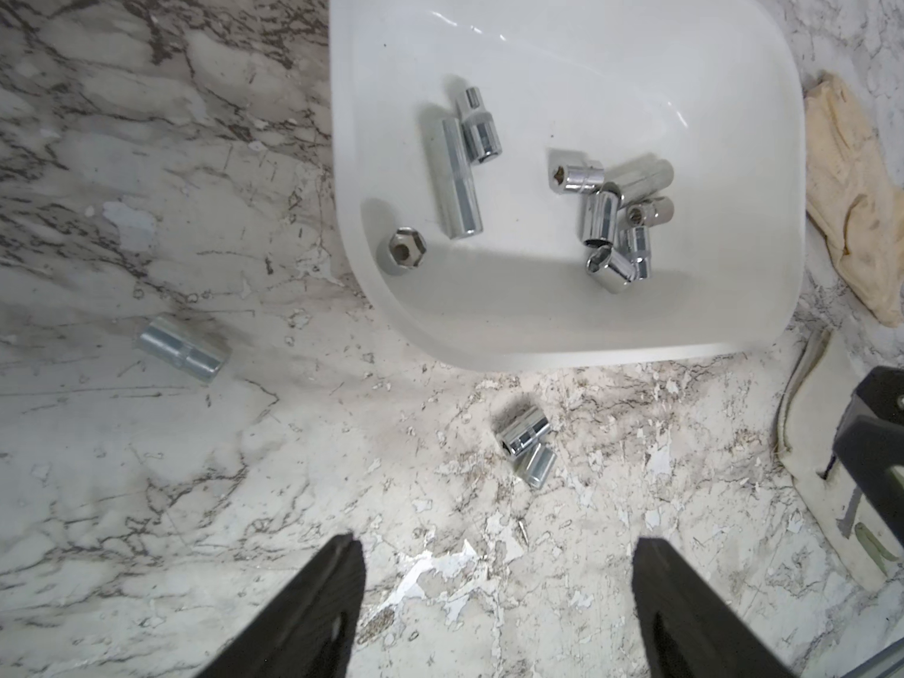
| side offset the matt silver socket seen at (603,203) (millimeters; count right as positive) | 60 |
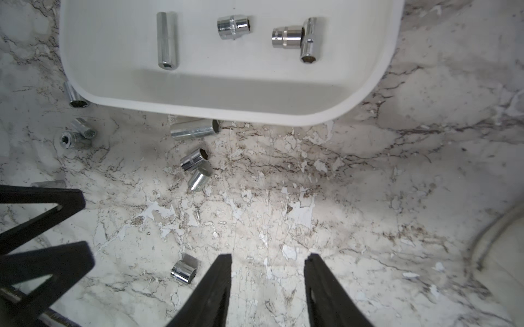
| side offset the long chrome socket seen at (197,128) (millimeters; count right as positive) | -66 |
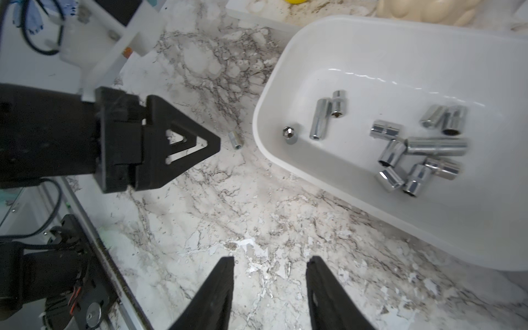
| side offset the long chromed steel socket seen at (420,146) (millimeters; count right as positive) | 158 |
